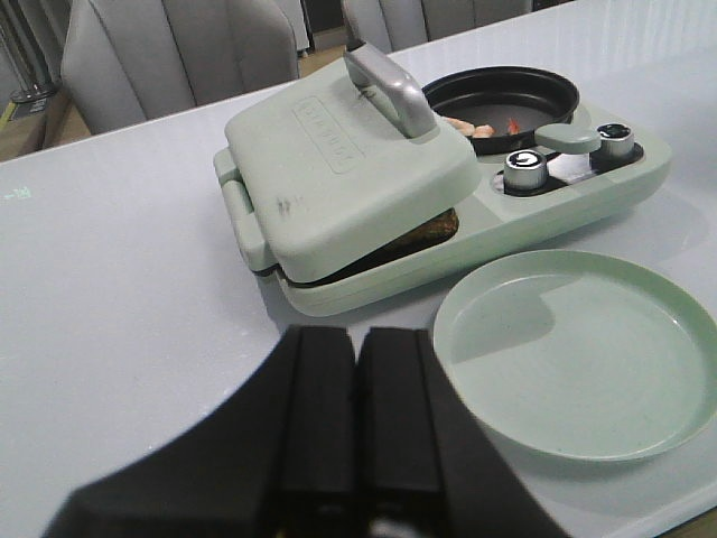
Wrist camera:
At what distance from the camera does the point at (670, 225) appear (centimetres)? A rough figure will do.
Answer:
48 centimetres.
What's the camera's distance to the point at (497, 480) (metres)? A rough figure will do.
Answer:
0.07 metres.
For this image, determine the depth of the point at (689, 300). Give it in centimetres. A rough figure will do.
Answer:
38 centimetres.
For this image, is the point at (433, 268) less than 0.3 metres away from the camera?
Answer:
No.
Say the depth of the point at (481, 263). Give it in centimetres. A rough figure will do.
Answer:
45 centimetres.
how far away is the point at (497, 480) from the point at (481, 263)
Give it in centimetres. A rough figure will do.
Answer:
38 centimetres.
